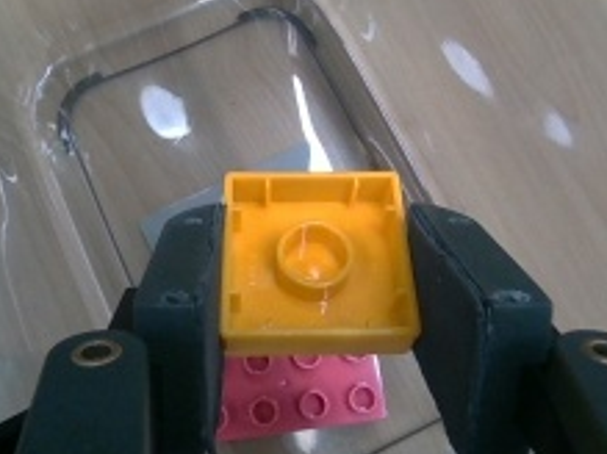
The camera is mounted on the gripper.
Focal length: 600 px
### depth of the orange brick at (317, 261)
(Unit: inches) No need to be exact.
4 inches.

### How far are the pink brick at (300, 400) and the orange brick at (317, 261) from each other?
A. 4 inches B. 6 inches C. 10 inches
A

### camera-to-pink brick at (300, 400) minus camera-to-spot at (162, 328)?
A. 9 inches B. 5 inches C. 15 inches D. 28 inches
B

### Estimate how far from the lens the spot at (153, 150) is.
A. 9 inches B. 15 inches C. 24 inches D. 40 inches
A

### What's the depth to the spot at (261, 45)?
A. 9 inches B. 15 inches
A

